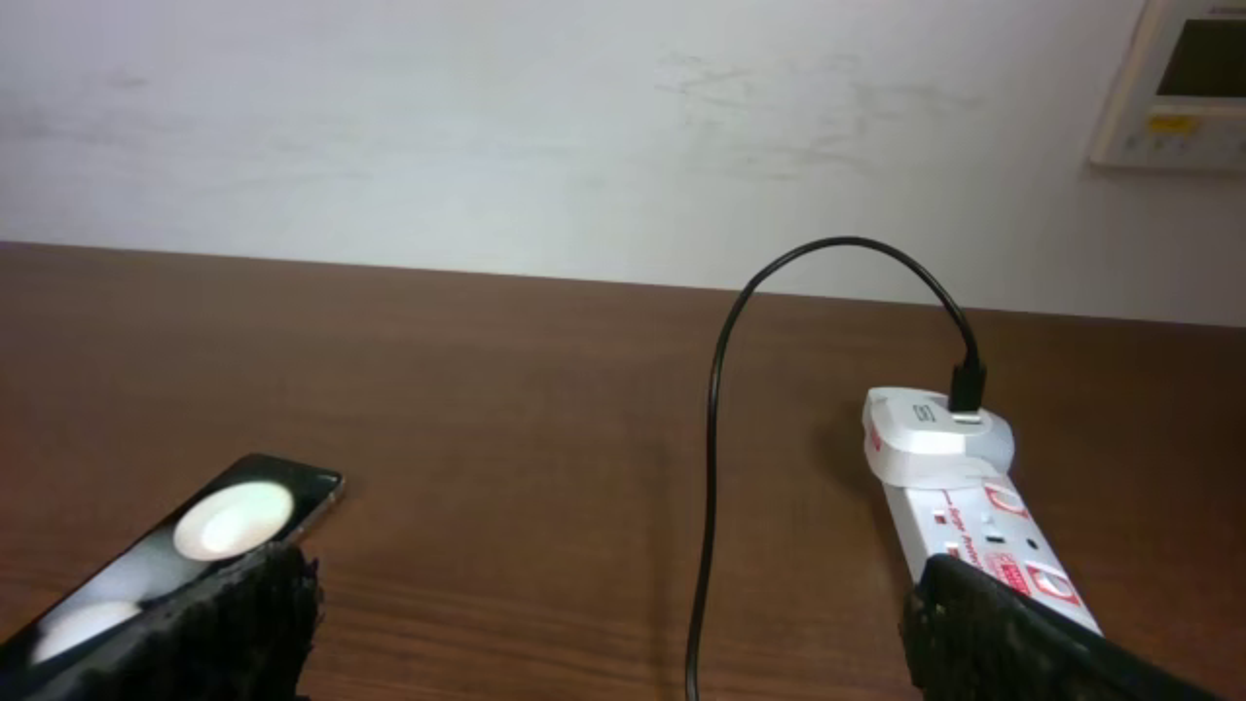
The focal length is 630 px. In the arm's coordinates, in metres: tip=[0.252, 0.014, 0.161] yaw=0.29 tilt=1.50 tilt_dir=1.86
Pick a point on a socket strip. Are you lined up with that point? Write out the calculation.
Socket strip: pixel (974, 516)
Where the gripper would land if lowered vertically: below the image
Offset right in the image ≈ 0.181 m
Offset up in the image ≈ 0.172 m
Image right, in the arm's axes = (cos(yaw), sin(yaw)) = (cos(0.29), sin(0.29)) = (0.958, 0.286)
Image up, in the arm's axes = (-sin(yaw), cos(yaw)) = (-0.286, 0.958)
Move = offset right × image right + offset up × image up = 0.181 × (0.958, 0.286) + 0.172 × (-0.286, 0.958) = (0.124, 0.217) m
New position = tip + move = (0.252, 0.014) + (0.124, 0.217) = (0.376, 0.231) m
Length of the move = √(0.124² + 0.217²) = 0.250 m
Lined up (within 0.02 m)? 0.250 ≥ 0.02, so no
